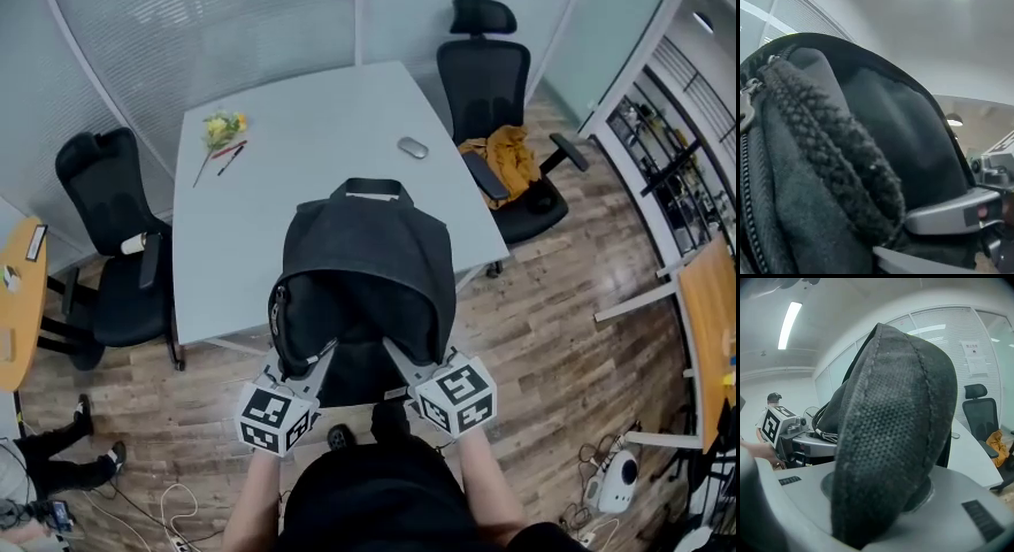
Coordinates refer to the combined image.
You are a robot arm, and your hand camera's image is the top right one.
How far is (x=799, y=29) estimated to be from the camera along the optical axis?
3.963 ft

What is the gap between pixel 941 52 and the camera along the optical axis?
2.673 meters

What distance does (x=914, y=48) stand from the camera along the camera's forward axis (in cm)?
282.3

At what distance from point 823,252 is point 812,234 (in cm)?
1.1

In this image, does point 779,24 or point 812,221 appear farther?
point 779,24

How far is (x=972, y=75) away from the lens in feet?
8.202

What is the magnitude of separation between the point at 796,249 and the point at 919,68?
3.040 metres

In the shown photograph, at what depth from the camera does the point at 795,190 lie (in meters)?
0.074

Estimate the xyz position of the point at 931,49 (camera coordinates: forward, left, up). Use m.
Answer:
(2.731, -0.976, 1.507)

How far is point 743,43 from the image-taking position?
0.785m

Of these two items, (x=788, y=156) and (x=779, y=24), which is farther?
(x=779, y=24)

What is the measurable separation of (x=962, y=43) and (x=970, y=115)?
187.0 cm

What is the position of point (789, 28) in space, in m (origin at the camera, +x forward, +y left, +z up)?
(1.105, 0.652, 0.940)

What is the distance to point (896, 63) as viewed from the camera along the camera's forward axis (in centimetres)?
287.5

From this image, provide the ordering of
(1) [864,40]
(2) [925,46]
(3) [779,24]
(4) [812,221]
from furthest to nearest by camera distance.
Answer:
(2) [925,46] > (1) [864,40] > (3) [779,24] > (4) [812,221]

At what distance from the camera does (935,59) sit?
269.1cm

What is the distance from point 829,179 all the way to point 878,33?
289.7 centimetres
